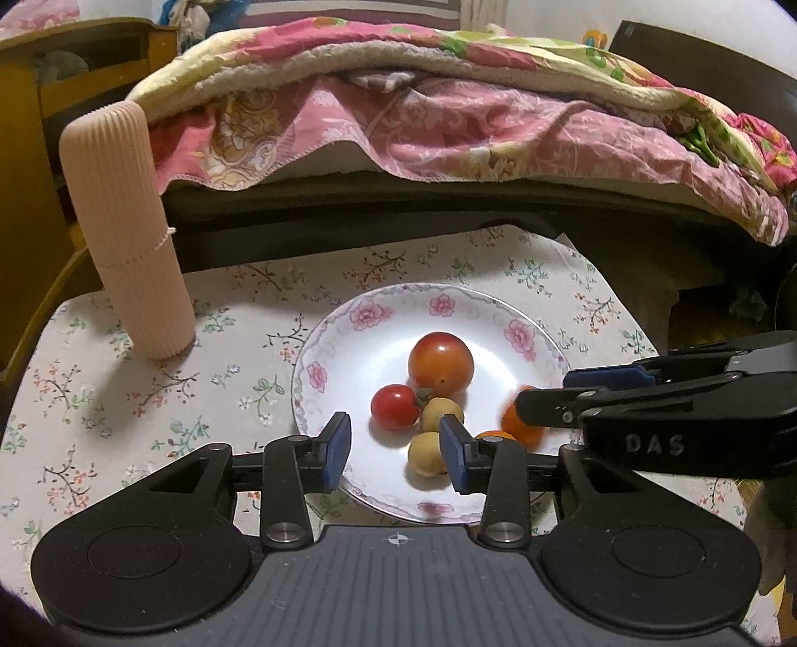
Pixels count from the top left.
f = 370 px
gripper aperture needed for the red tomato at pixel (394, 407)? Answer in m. around 0.028 m
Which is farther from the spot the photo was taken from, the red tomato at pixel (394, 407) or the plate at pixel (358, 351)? the plate
